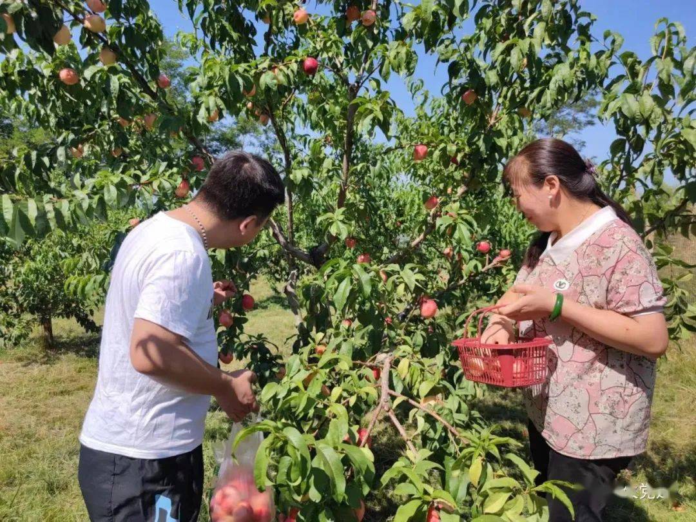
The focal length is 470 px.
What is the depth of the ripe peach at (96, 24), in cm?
202.1
